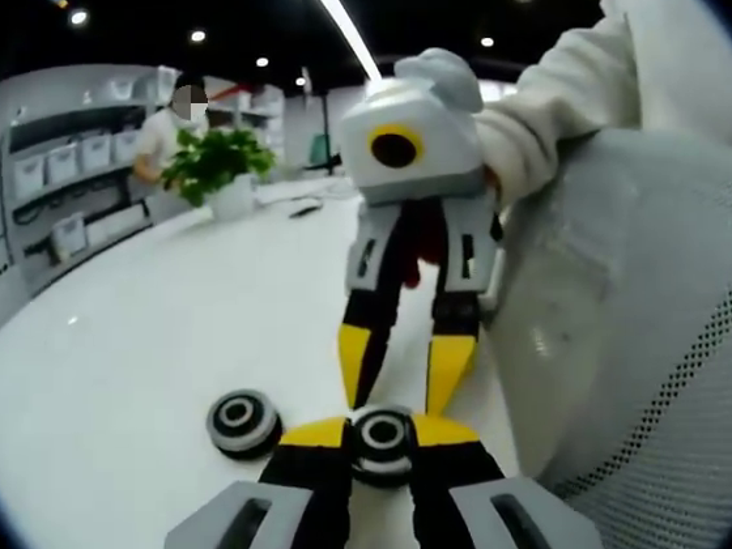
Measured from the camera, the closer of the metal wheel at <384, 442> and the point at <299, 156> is the metal wheel at <384, 442>.
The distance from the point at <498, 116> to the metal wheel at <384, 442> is 25.2 centimeters.
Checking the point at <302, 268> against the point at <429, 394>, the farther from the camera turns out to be the point at <302, 268>.
